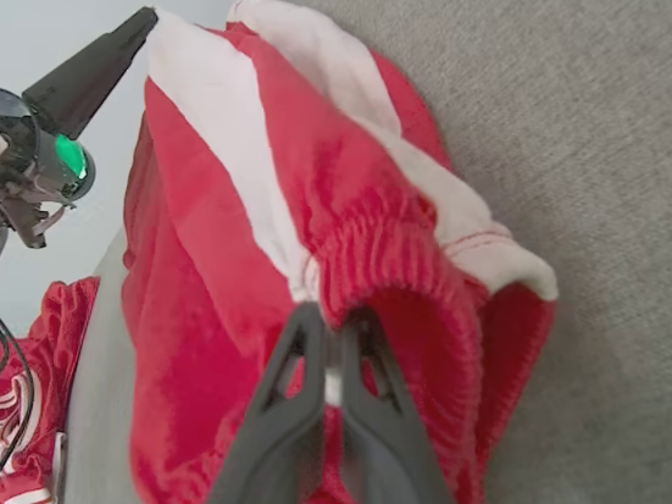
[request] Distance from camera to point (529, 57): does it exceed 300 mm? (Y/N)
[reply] N.
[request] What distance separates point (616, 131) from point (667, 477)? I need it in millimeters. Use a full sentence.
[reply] From point (616, 131) to point (667, 477) it is 68 mm.
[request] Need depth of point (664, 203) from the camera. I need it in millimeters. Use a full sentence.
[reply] Point (664, 203) is at a depth of 112 mm.
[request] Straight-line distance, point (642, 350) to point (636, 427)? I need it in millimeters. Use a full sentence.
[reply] A string stretched from point (642, 350) to point (636, 427) would measure 14 mm.
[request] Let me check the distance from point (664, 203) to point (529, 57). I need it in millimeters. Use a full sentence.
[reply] Measured point to point, point (664, 203) and point (529, 57) are 55 mm apart.
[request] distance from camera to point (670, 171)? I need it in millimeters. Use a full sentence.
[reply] The depth of point (670, 171) is 113 mm.
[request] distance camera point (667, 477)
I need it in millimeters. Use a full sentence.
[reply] The camera sees point (667, 477) at a depth of 102 mm.
